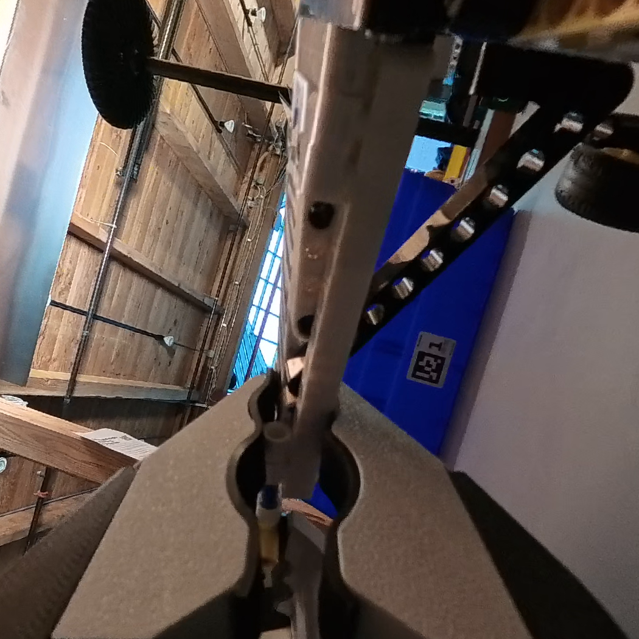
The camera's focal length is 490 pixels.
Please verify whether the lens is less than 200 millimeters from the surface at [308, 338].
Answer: yes
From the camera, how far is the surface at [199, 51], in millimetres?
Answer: 5442 millimeters
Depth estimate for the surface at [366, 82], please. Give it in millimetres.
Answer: 76 millimeters
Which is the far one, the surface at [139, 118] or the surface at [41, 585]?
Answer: the surface at [139, 118]
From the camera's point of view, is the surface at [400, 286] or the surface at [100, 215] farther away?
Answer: the surface at [100, 215]
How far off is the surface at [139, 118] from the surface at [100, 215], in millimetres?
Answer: 2516 millimeters
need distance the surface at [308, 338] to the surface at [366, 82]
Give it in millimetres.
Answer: 44 millimeters
